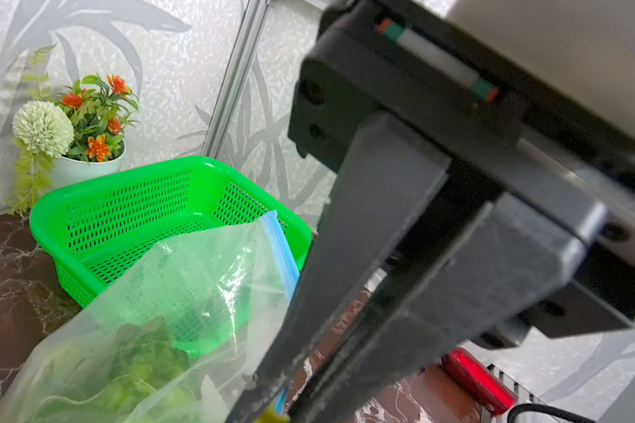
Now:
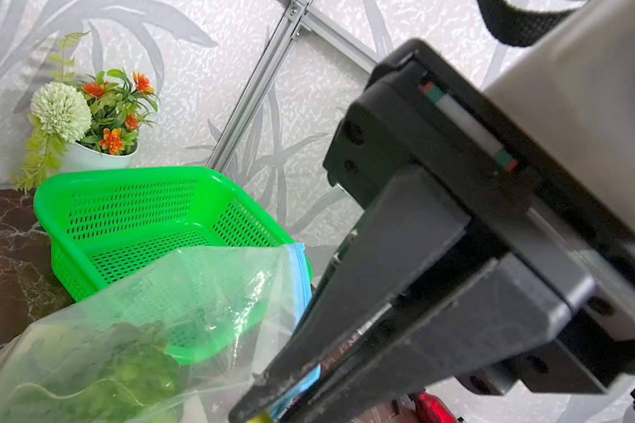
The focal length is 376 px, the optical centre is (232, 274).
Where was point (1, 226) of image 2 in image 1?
[7, 250]
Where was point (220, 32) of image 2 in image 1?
[191, 14]
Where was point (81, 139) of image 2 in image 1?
[67, 152]
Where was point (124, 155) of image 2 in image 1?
[113, 159]
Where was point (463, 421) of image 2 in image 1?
[494, 368]
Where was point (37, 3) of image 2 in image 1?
[1, 25]
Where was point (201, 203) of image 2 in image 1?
[199, 192]
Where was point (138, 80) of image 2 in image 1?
[114, 82]
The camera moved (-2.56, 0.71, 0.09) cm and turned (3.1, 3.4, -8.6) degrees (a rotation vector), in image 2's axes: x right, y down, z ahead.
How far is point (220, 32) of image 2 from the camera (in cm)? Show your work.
Match in image 1: (191, 14)
Lens distortion: small, but non-square pixels can throw off triangulation
Depth by eye: about 65.9 cm
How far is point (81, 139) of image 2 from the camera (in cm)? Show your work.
Match in image 1: (67, 152)
Lens distortion: small, but non-square pixels can throw off triangulation
Depth by eye: about 46.9 cm
